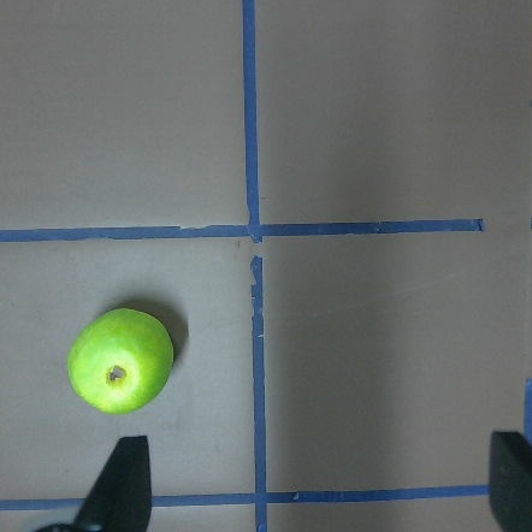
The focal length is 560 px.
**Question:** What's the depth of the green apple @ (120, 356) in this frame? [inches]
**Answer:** 16.6 in

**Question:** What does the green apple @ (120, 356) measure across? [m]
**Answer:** 0.079 m

